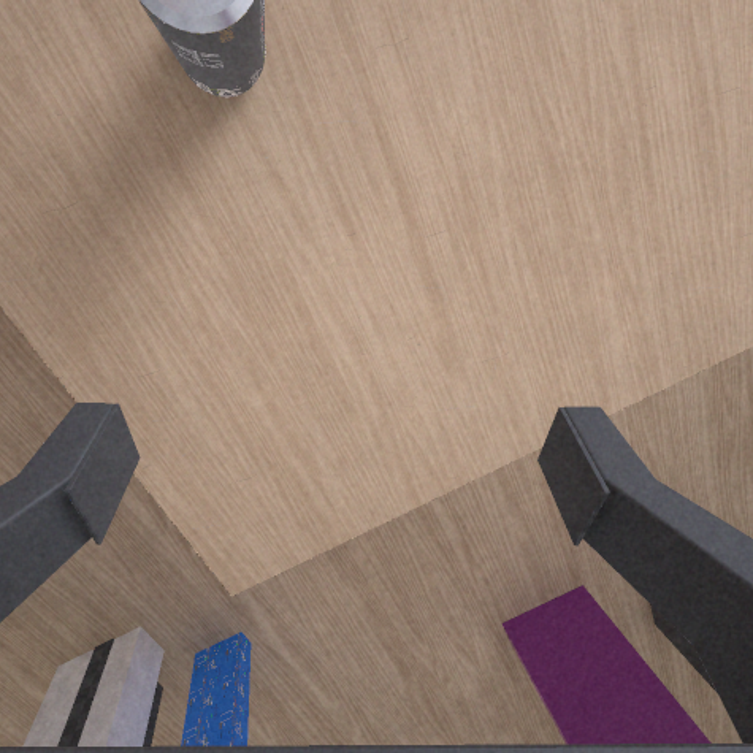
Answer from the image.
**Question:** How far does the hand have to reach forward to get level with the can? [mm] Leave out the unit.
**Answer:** 148

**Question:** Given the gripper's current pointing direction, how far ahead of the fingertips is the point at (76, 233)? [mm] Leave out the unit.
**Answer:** 221

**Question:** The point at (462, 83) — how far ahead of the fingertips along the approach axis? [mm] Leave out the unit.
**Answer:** 287

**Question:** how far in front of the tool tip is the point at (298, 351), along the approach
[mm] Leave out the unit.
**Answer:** 215

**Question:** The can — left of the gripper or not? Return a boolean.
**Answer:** True

